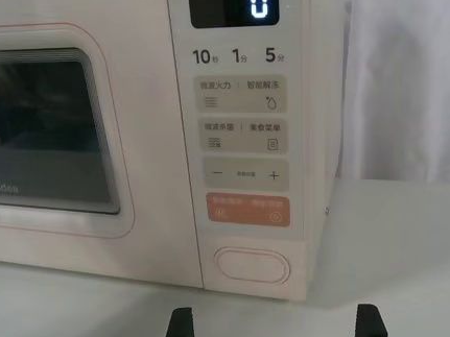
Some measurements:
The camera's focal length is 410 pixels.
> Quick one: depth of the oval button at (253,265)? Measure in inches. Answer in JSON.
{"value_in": 12.0}
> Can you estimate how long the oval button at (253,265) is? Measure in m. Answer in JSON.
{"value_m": 0.056}
